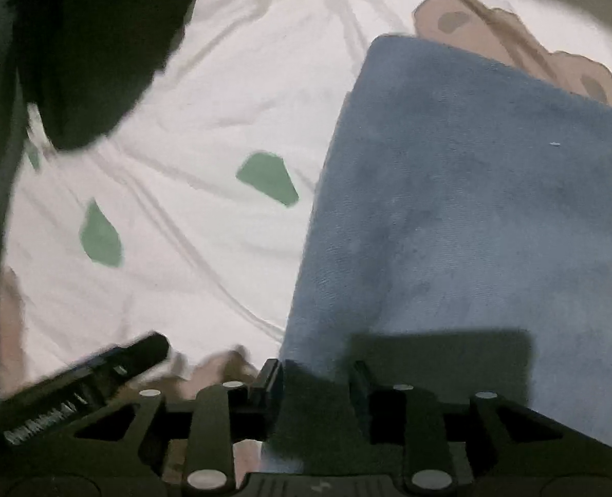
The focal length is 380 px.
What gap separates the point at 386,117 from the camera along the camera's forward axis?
0.199m

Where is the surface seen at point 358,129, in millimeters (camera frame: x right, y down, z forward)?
(28, -66, 202)

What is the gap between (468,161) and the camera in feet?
0.658

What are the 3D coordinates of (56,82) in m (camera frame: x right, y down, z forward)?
(-0.299, -0.204, 0.358)

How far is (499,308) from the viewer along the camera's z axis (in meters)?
0.200

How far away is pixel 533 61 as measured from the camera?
0.251 metres

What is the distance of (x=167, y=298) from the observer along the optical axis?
0.329m

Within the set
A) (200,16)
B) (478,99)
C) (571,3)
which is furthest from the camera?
(200,16)

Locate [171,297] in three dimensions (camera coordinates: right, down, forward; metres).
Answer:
(-0.121, 0.042, 0.328)

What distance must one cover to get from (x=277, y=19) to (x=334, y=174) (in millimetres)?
226

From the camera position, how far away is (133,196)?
1.137 feet

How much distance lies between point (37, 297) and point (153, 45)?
32.6 centimetres

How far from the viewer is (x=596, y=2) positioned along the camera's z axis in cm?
23.4

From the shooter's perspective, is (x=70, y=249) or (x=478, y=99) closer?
(x=478, y=99)

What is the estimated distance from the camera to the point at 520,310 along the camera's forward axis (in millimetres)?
198

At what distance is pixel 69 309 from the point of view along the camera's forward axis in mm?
370

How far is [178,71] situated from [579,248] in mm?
377

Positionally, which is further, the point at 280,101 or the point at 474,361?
the point at 280,101

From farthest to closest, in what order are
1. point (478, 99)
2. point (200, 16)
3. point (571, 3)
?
1. point (200, 16)
2. point (571, 3)
3. point (478, 99)

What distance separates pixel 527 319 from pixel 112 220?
0.366m

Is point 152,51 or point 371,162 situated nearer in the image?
point 371,162

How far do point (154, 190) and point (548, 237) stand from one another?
0.324 metres

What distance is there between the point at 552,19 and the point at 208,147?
1.111 ft
